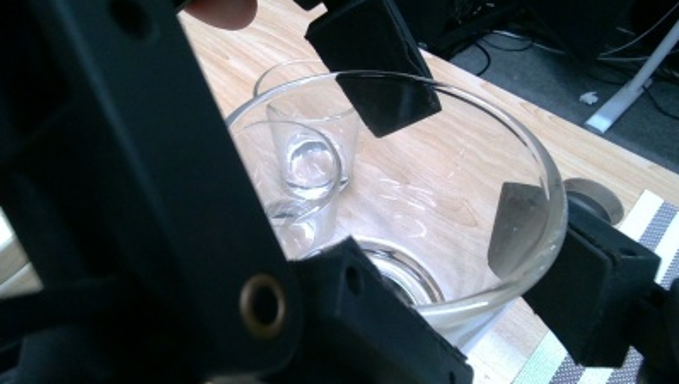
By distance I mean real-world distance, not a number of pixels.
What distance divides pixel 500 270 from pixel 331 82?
6.7 cm

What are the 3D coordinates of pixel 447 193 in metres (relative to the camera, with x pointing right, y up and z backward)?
(0.035, -0.001, -0.119)

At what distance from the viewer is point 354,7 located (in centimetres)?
7.7

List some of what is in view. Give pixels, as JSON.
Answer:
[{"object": "small clear tumbler", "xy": [309, 149]}]

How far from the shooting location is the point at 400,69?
10.4 cm

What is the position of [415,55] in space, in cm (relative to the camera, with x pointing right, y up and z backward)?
(1.9, 3.5, -9.4)

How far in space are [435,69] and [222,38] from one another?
256 millimetres

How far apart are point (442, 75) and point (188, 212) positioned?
0.421 m

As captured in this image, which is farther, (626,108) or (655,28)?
(655,28)

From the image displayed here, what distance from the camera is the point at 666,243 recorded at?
10.71 inches

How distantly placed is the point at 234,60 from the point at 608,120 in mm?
1400

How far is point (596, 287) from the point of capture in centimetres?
6.5

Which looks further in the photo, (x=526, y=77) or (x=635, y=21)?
(x=635, y=21)

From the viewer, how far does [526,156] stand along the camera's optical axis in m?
0.091

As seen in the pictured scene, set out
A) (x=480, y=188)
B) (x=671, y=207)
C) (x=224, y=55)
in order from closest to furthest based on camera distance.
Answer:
(x=480, y=188)
(x=671, y=207)
(x=224, y=55)

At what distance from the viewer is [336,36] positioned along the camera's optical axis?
0.084 m

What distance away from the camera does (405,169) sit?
12.5cm

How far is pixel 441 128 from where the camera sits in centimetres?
11.1
